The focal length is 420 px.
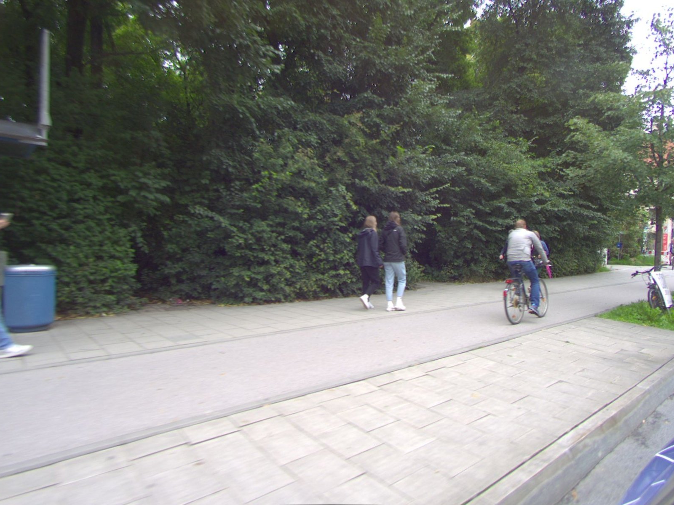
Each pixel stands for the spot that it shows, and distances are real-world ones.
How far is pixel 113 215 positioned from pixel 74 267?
124 centimetres

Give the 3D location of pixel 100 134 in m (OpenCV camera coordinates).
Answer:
(-4.06, -1.96, 7.13)

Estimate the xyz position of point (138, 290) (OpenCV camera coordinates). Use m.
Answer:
(-4.25, 0.78, 8.93)

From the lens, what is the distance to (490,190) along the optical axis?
13891mm

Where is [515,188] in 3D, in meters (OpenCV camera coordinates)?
(5.96, -2.06, 13.98)

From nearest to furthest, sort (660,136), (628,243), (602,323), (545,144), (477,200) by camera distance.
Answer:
(602,323) < (660,136) < (477,200) < (545,144) < (628,243)

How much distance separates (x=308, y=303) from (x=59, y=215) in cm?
458

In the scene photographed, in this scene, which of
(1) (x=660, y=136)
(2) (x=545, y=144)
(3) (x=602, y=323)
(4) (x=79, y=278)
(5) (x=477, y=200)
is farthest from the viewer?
(2) (x=545, y=144)

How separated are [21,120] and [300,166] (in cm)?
466

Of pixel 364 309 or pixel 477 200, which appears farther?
pixel 477 200

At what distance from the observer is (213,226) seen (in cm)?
820

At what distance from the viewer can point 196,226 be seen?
813cm

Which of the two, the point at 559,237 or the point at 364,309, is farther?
the point at 559,237

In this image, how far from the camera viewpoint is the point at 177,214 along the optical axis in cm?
791

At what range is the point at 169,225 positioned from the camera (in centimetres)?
829

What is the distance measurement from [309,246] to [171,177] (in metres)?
3.15

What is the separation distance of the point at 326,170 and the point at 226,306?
3.85 m

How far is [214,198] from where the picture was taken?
8.86 meters

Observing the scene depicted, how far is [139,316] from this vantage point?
6698 mm

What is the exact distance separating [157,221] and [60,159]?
2245 millimetres

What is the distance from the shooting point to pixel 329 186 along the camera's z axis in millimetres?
9489

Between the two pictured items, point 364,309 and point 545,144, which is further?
point 545,144

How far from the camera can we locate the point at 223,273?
8.34 m
